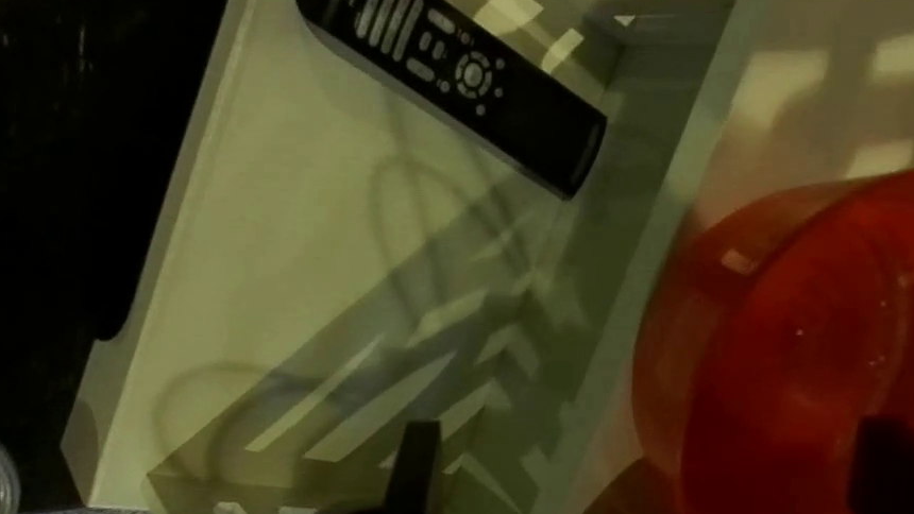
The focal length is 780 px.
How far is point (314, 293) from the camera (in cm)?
48.8
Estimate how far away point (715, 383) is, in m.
0.22
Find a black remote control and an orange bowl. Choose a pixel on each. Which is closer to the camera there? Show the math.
Black remote control: pixel (457, 79), depth ~ 46.5 cm
Orange bowl: pixel (842, 361), depth ~ 24.2 cm
Depths: 24.2 < 46.5
Closer to the camera: orange bowl
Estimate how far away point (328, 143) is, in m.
0.46
